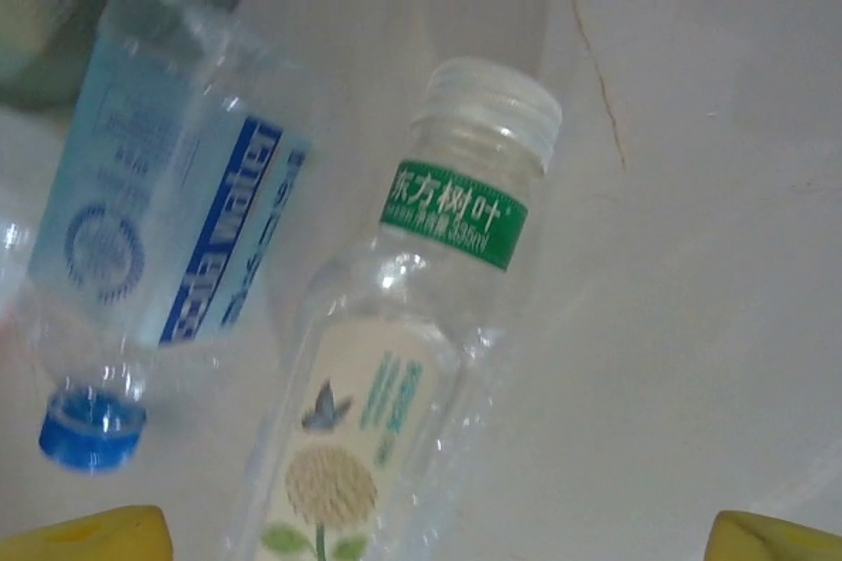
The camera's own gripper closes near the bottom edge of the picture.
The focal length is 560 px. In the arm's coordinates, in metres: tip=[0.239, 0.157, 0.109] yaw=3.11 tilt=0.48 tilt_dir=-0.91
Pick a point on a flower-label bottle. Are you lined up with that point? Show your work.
Flower-label bottle: at (372, 483)
Going straight down, the gripper lands at: (529, 413)
Error right in the image ≈ -0.031 m
Error up in the image ≈ -0.008 m
Image right, in the arm's axes = (cos(yaw), sin(yaw)) = (cos(3.11), sin(3.11)) = (-1.000, 0.032)
Image up, in the arm's axes = (-sin(yaw), cos(yaw)) = (-0.032, -1.000)
Move = error right × image right + error up × image up = -0.031 × (-1.000, 0.032) + (-0.008) × (-0.032, -1.000) = (0.031, 0.007) m
New position = tip + move = (0.239, 0.157) + (0.031, 0.007) = (0.270, 0.164) m
Length of the move = √(0.031² + 0.007²) = 0.032 m
Lined up (within 0.02 m)? 0.032 ≥ 0.02, so no
